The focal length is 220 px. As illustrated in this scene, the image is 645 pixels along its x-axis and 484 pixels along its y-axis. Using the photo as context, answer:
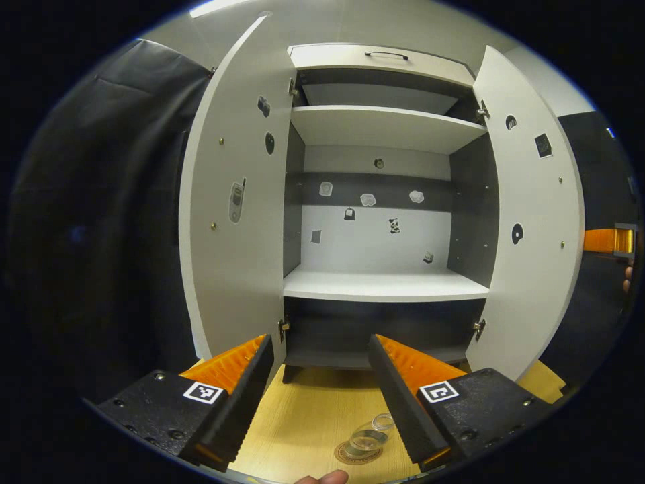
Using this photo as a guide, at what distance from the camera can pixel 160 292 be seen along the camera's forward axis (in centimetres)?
57.1

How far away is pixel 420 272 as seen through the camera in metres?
0.591

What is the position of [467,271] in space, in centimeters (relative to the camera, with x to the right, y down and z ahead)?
(40.5, 9.3, 49.5)

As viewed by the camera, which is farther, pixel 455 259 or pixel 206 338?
pixel 455 259

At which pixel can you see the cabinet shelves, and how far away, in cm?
[386,286], 46.5 cm

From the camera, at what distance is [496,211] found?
36.6cm

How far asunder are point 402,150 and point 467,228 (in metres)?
0.349

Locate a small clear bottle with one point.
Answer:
[366, 439]

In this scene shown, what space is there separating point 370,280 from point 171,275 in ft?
2.132

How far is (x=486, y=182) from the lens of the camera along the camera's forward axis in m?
0.400

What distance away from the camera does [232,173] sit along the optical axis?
20.9 centimetres

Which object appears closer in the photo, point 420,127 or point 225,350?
point 225,350

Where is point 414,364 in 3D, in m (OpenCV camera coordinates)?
(0.052, 0.078, 0.095)

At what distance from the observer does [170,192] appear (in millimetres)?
560

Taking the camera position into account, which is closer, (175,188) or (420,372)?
(420,372)

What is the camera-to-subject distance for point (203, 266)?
0.172m

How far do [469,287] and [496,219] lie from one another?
0.190m

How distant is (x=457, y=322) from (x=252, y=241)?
566 mm

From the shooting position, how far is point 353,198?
64.8cm
